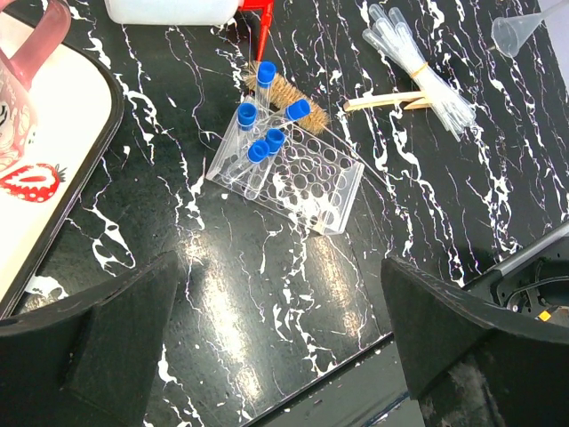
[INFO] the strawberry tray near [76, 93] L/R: Left
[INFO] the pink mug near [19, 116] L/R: Left
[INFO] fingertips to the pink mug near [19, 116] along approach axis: 4.1 in
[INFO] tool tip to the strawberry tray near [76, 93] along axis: 6.3 in
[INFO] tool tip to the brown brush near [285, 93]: 9.1 in
